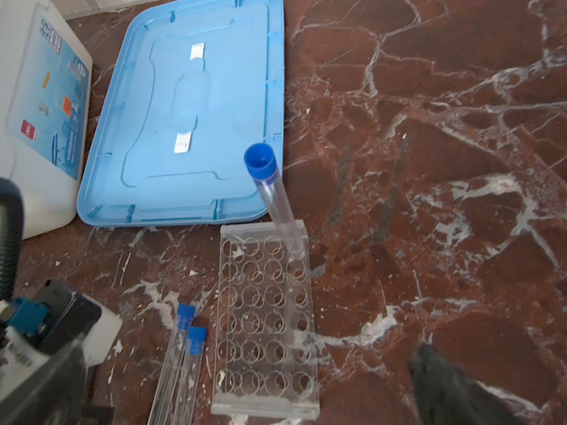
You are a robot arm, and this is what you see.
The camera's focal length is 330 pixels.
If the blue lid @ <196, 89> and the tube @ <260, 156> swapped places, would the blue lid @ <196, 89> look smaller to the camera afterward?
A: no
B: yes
A
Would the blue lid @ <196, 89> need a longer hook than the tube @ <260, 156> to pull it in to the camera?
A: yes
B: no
A
